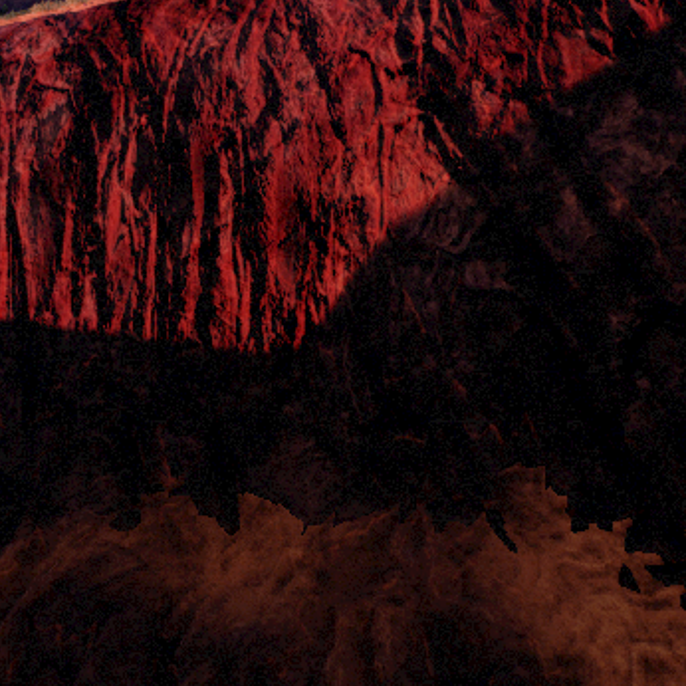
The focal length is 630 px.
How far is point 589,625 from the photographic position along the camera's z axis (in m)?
3.55

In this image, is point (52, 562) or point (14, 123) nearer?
point (52, 562)

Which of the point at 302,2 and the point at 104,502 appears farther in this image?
the point at 302,2

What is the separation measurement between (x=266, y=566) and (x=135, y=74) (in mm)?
4703

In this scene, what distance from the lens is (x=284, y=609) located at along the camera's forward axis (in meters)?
3.80

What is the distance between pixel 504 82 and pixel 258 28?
2355mm

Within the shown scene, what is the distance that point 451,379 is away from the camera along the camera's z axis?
4.87 metres

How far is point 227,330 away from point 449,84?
2831mm

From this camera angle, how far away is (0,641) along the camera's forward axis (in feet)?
12.1

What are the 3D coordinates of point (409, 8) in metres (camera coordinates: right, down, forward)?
(0.59, -3.10, 5.73)

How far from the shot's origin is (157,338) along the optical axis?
5.55 m

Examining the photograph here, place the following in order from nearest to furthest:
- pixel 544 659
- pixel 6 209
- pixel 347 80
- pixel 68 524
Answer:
pixel 544 659 → pixel 68 524 → pixel 347 80 → pixel 6 209

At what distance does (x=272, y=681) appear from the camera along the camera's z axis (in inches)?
134

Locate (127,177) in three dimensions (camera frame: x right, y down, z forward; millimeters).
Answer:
(-2040, -1576, 5717)

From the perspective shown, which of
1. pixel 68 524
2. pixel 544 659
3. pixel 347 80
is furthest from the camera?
pixel 347 80

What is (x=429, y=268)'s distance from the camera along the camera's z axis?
16.9 ft

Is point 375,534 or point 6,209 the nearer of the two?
point 375,534

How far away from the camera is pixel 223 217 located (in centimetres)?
557

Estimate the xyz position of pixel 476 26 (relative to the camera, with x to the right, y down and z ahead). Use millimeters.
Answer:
(1155, -2798, 5528)

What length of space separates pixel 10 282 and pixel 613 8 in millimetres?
5959

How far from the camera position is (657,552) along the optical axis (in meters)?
3.83

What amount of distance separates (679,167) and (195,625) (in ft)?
15.2

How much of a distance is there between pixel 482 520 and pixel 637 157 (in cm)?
300
